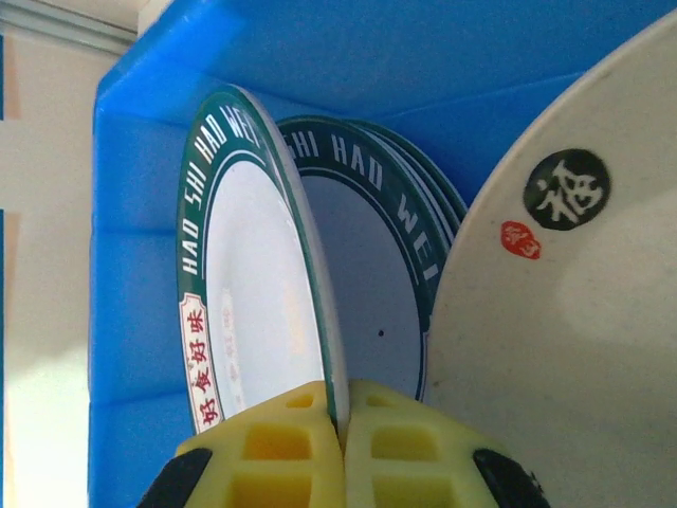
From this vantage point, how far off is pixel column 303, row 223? The distance from the camera to pixel column 303, row 223 is 8.1 cm.
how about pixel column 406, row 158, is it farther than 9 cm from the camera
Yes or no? Yes.
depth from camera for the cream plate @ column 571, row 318 The cream plate @ column 571, row 318 sits 9.5 cm from the camera.
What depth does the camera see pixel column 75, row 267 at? The camera is separated from pixel column 75, row 267 by 56.2 cm.
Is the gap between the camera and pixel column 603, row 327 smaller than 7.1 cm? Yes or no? No.
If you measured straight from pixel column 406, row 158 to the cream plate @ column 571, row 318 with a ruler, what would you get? The Euclidean distance from pixel column 406, row 158 to the cream plate @ column 571, row 318 measures 7.2 cm.
